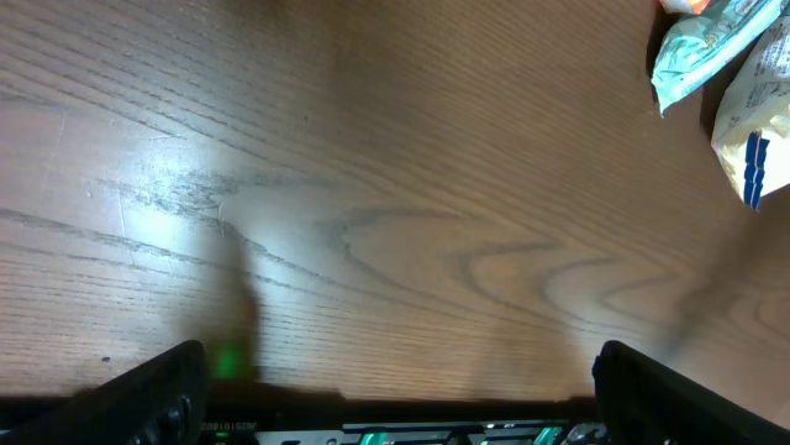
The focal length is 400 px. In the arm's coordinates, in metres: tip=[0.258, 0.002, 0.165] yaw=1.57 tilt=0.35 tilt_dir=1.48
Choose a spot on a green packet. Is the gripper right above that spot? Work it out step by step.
Green packet: at (706, 38)
Going straight down, the gripper lands at: (295, 148)
Gap right in the picture: about 0.278 m
Gap up in the picture: about 0.060 m
Picture right, in the arm's axes = (cos(yaw), sin(yaw)) = (cos(1.57), sin(1.57)) = (0.001, 1.000)
Picture up, in the arm's axes = (-sin(yaw), cos(yaw)) = (-1.000, 0.001)
Move = gap right * picture right + gap up * picture up = 0.278 * (0.001, 1.000) + 0.060 * (-1.000, 0.001) = (-0.060, 0.278) m
Goal = tip + move = (0.258, 0.002) + (-0.060, 0.278) = (0.198, 0.280) m
Length of the move = sqrt((-0.060)^2 + 0.278^2) = 0.284 m
Lined up (within 0.02 m)? 0.284 >= 0.02, so no
